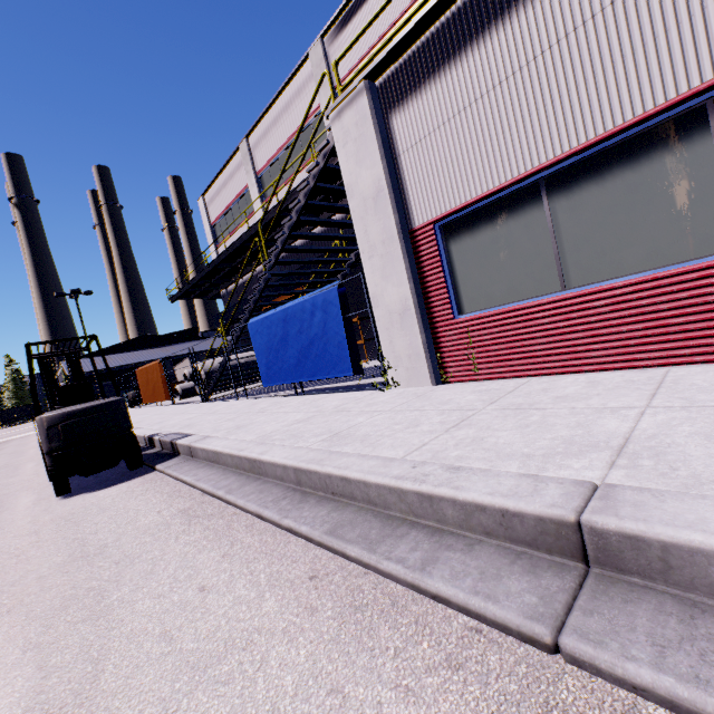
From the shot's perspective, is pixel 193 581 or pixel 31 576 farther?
pixel 31 576

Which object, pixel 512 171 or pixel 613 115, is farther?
pixel 512 171

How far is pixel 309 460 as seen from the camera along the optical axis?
3012 millimetres

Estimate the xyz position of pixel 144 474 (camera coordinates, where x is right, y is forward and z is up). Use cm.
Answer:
(-306, 514, -169)

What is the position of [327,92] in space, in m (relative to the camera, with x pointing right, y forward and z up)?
(-1.39, 16.75, 12.43)

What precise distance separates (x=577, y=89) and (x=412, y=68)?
2.45m

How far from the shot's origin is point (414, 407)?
4176 mm

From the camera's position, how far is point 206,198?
28.2m

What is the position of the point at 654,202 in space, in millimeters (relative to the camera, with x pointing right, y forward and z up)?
(3104, 3727, 1613)

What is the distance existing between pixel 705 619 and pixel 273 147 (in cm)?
2434

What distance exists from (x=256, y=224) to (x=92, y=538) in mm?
17001

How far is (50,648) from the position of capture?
72.0 inches

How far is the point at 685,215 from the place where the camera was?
3.58 m

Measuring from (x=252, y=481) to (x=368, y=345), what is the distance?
595 inches

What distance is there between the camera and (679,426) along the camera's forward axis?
2078 mm

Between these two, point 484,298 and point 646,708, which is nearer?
point 646,708

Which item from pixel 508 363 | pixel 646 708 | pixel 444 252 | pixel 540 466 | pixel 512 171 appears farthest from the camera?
pixel 444 252

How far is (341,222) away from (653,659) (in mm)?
9339

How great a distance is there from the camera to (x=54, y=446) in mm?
4758

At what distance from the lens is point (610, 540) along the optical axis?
1369 mm

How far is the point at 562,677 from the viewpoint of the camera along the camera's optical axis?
1.12m

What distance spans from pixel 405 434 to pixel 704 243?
3516 mm

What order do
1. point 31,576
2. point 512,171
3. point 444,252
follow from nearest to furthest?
point 31,576
point 512,171
point 444,252
